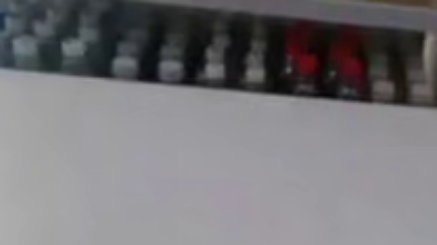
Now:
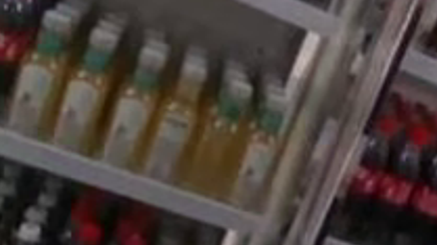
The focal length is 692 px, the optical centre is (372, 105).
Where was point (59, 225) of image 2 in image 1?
[278, 63]
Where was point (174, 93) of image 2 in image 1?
out of view
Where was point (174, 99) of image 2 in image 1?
out of view
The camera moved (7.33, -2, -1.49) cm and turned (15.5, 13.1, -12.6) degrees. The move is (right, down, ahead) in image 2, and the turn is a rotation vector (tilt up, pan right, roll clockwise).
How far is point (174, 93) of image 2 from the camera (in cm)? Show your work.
In image 1: out of view, so can't triangulate
Depth by eye ≈ 111.9 cm
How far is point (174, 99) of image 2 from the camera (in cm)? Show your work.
In image 1: out of view, so can't triangulate
Depth by eye ≈ 111.2 cm
